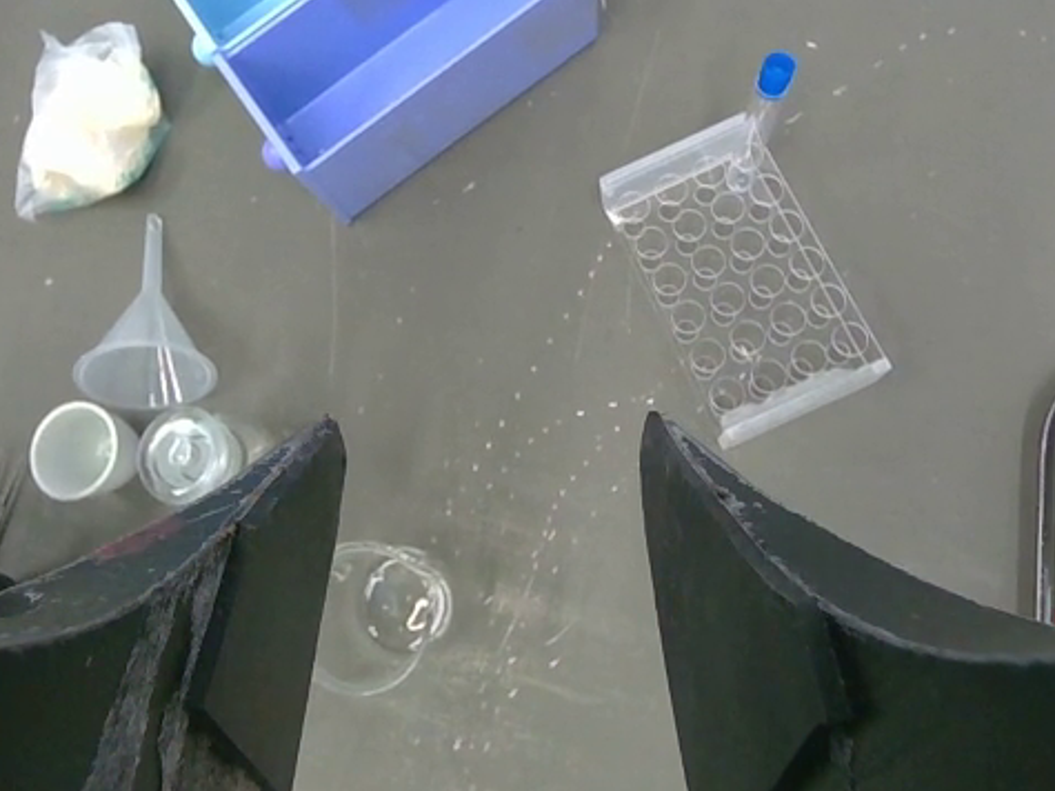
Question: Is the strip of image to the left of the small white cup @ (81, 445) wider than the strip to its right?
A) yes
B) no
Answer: B) no

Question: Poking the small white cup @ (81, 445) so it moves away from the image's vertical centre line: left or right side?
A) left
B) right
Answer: B) right

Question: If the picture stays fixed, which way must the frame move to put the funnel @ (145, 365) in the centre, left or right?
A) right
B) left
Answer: B) left

